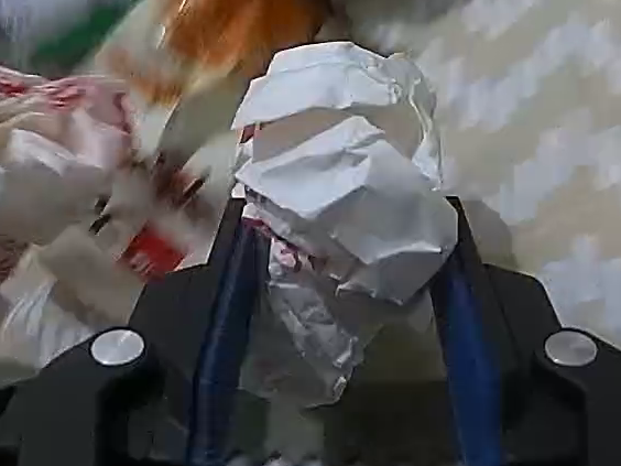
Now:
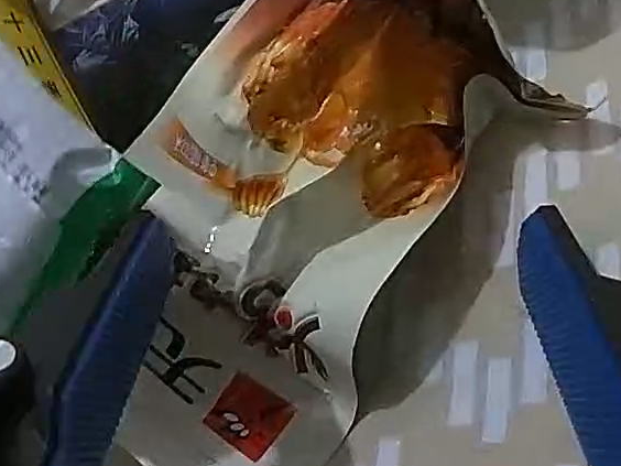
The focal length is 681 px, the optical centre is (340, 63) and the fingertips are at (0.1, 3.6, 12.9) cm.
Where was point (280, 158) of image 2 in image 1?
[188, 72]
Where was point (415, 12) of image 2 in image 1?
out of view
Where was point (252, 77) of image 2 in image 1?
[172, 17]
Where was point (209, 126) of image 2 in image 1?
[141, 49]
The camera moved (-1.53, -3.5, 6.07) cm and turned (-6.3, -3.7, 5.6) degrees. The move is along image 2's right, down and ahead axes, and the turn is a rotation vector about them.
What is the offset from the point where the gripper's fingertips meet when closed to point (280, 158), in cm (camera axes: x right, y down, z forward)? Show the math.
Match in image 1: (188, 72)
Lens distortion: small
Without the rotation = (188, 72) rotated by (6.3, 3.7, -5.6) degrees = (231, 10)
Parallax in y = 10 - 158 = -148 px
Pixels from centre = 10 - 63 = -53 px
Depth = (focal length * move down - pixels from centre * move ahead) / parallax = (681 * (-3.5) - (-53) * 6.07) / (-148) = (-2383.5 - (-321.71)) / (-148) = -2061.79 / (-148) = 13.9 cm
Right of the camera = (x - centre x) * depth / focal length = (280 - 340) * 13.9 / 681 = -1.2 cm
Down from the camera = (y - centre y) * depth / focal length = (158 - 63) * 13.9 / 681 = 1.9 cm
Offset = (right, down, depth) - fingertips = (-1.2, 1.9, 13.9) - (0.1, 3.6, 12.9) = (-1.3, -1.7, 1.0) cm
Between the fingers? maybe
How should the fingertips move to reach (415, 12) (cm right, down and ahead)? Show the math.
Match in image 1: out of view, so can't triangulate
Depth by eye ~ 13.2 cm
Right of the camera = (x - centre x) * depth / focal length = (415 - 340) * 13.2 / 681 = 1.5 cm
Down from the camera = (y - centre y) * depth / focal length = (12 - 63) * 13.2 / 681 = -1.0 cm
Offset = (right, down, depth) - fingertips = (1.5, -1.0, 13.2) - (0.1, 3.6, 12.9) = (1.4, -4.6, 0.3) cm
Between the fingers? no
